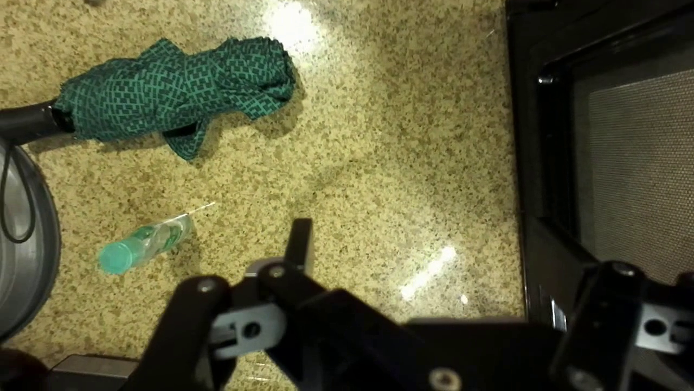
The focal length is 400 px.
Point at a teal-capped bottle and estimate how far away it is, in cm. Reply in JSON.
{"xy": [155, 238], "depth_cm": 33.4}
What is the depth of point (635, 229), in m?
0.284
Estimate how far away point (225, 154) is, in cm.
40.2
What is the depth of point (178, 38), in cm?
39.0
